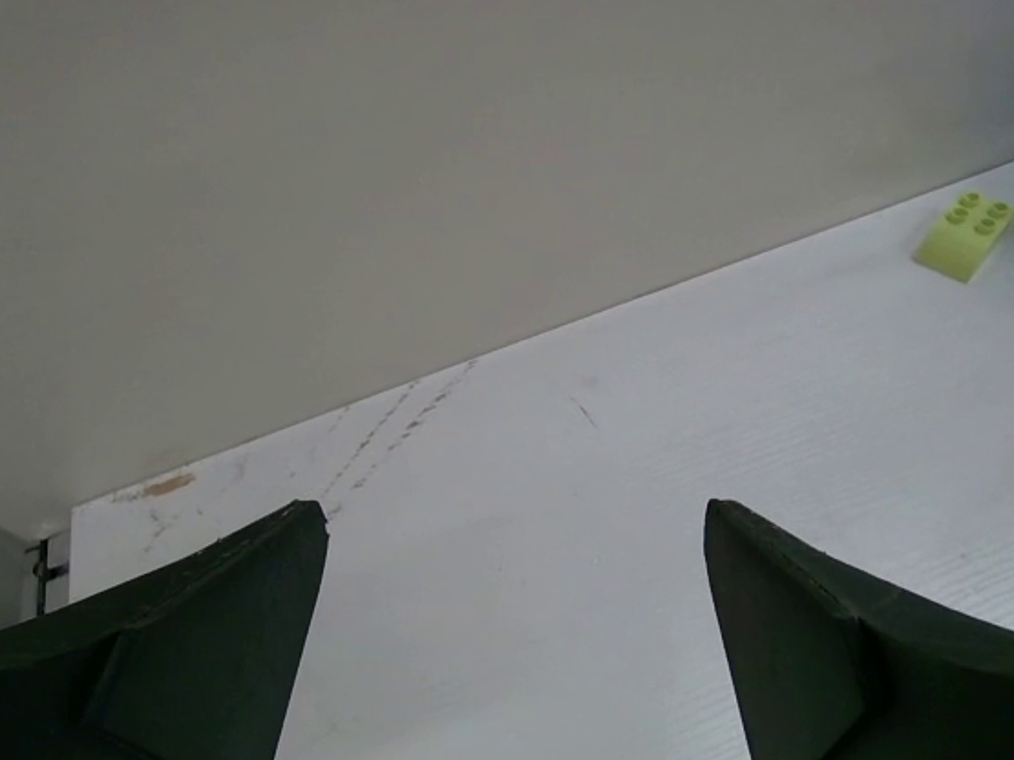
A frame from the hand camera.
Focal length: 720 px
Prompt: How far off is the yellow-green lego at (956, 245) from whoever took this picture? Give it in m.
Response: 0.403

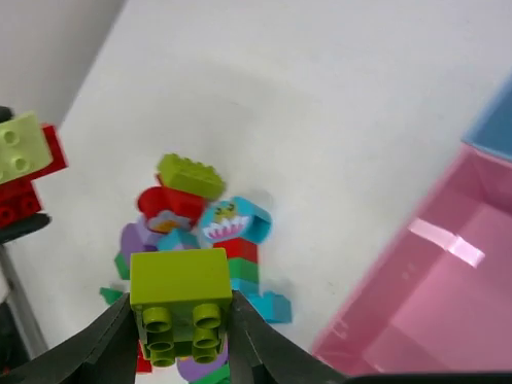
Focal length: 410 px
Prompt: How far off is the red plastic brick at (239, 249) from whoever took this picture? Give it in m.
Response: 0.368

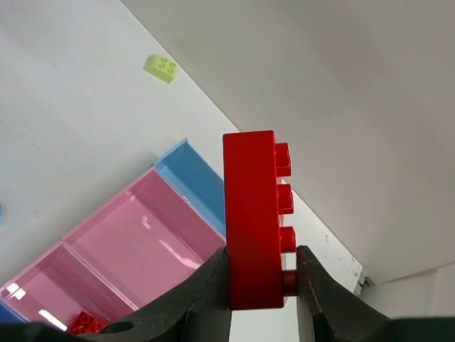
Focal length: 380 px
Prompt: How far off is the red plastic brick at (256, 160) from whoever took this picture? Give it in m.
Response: 0.135

